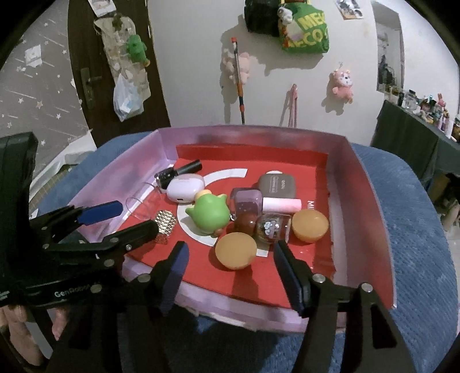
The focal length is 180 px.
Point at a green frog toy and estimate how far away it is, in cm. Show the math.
Position in the image: (210, 214)
Edge pixels: (195, 199), (228, 223)
Apparent span = sqrt((228 - 195)^2 + (223 - 199)^2) = 41 px
Real span: about 4.1 cm
Depth = focal length * real span / apparent span = 180 * 4.1 / 41 = 18.0 cm
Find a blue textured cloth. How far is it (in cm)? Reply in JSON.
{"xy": [198, 345], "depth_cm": 10.4}
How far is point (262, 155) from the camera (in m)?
0.259
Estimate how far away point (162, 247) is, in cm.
17.9
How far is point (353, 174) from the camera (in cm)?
16.0
